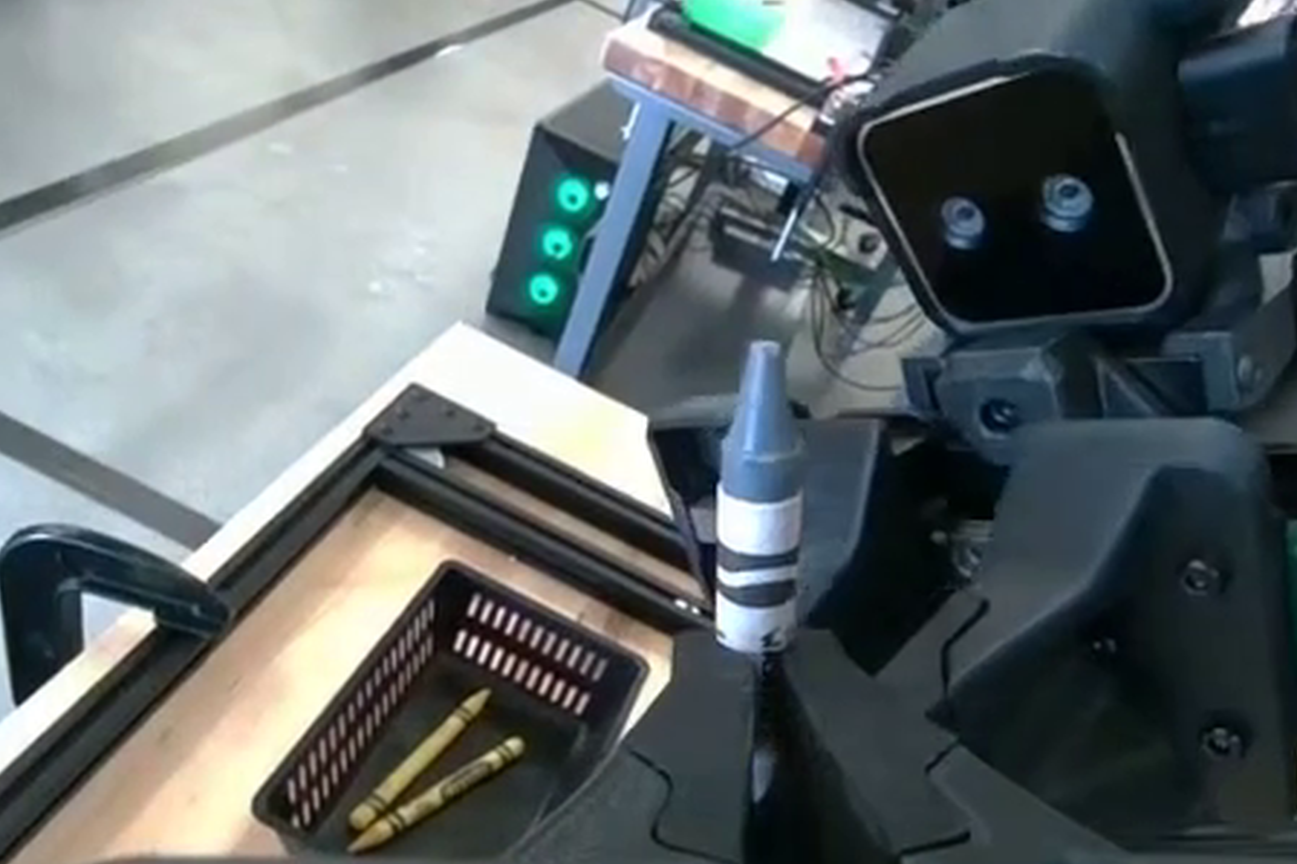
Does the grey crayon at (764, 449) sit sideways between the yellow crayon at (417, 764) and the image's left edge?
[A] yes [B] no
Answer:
B
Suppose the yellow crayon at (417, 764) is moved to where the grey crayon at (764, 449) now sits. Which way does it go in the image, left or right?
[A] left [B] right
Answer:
B
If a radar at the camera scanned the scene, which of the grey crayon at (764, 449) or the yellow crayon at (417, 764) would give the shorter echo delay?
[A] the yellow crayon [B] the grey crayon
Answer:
B
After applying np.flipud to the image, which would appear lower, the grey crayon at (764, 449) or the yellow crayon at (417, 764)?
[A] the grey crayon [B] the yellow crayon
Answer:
A
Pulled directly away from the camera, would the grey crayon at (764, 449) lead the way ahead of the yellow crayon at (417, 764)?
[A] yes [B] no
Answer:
B
